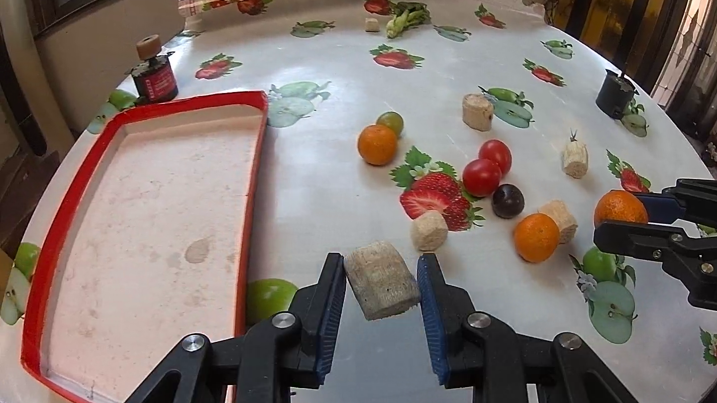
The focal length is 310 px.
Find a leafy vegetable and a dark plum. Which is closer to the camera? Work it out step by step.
Leafy vegetable: pixel (408, 19), depth ≈ 50.7 cm
Dark plum: pixel (508, 200), depth ≈ 22.5 cm
Compare the depths: 22.5 < 50.7
Closer: dark plum
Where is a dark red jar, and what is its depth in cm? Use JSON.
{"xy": [155, 81], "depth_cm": 29.6}
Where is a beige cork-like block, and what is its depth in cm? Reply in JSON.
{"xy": [381, 280], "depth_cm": 10.7}
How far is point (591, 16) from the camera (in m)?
1.049
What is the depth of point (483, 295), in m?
0.190
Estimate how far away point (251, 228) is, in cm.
21.2
